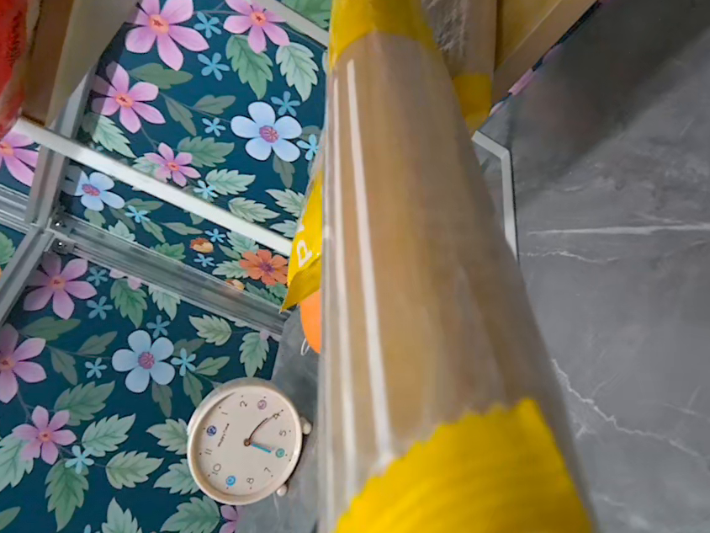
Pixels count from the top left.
* **the pale round clock observed depth:** 64 cm
* **the pale round clock width, estimated:** 13 cm
